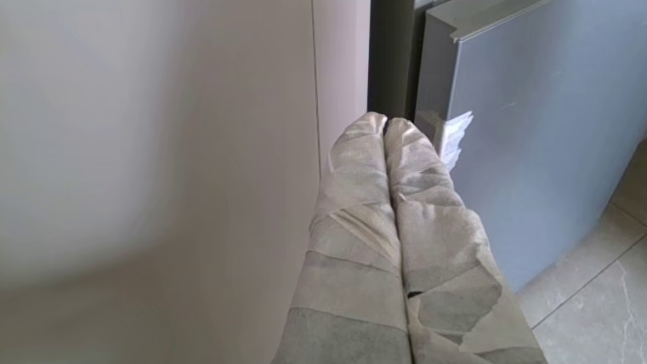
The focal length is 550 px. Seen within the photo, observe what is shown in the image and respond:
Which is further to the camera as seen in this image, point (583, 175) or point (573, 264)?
point (573, 264)

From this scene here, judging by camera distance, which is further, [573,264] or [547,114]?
[573,264]

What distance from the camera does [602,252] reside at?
123.1 cm

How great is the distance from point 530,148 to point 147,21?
52.5 cm

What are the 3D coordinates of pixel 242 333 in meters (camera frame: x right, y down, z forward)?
(-0.110, 0.200, 0.754)

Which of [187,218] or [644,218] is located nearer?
[187,218]

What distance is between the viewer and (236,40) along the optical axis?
1.466 ft

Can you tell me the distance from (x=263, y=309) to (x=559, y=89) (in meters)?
0.466

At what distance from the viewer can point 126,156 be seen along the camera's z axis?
45.6cm

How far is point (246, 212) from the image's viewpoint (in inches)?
23.47

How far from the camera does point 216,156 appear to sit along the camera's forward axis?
1.697 ft

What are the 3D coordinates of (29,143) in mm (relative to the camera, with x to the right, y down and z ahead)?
(-210, -28, 400)

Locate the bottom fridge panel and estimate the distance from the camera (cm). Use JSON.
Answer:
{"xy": [546, 109], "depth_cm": 68.8}

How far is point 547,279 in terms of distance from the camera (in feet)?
3.908

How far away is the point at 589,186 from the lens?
100.0 centimetres

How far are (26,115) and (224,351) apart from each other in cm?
46.4

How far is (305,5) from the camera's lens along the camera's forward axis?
1.535 feet

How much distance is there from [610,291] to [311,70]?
37.44 inches
